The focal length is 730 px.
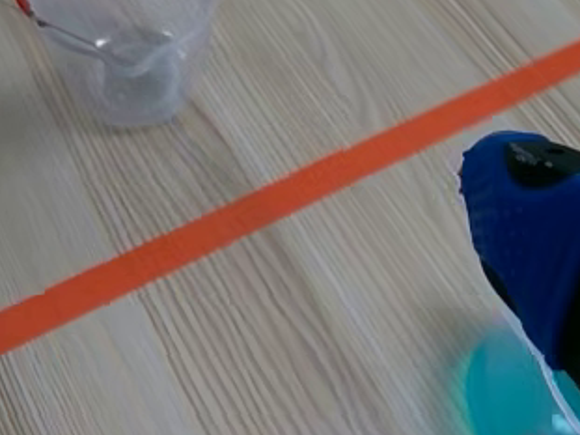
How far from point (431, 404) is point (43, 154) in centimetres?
23.3

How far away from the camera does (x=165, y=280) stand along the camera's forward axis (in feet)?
1.196

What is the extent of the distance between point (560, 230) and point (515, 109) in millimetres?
362

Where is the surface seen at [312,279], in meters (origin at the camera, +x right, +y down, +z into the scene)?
(0.011, 0.030, 0.376)

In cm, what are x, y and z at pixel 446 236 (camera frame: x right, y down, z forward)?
(8.2, 0.9, 39.7)

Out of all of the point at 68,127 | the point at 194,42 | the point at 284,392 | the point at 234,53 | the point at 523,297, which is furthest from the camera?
the point at 234,53

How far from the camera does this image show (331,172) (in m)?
0.402

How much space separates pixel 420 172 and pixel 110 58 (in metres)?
0.184

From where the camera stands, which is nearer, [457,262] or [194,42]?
[194,42]

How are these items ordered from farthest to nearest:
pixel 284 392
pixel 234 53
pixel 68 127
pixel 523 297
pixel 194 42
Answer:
1. pixel 234 53
2. pixel 68 127
3. pixel 284 392
4. pixel 194 42
5. pixel 523 297

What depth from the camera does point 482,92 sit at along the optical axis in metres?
0.438

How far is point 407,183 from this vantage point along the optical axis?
406 millimetres

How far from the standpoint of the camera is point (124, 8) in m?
0.425

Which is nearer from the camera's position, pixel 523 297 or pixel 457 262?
pixel 523 297

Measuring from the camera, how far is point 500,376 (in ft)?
1.046

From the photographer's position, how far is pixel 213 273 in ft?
1.212

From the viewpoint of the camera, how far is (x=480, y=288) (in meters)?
0.387

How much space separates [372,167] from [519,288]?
0.305 meters

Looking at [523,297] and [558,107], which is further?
[558,107]

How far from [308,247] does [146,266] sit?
0.083 metres

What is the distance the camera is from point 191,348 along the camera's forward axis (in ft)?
1.159

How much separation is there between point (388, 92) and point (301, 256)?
0.118m

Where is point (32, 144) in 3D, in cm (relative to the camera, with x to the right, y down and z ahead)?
(-13.9, -3.9, 38.3)
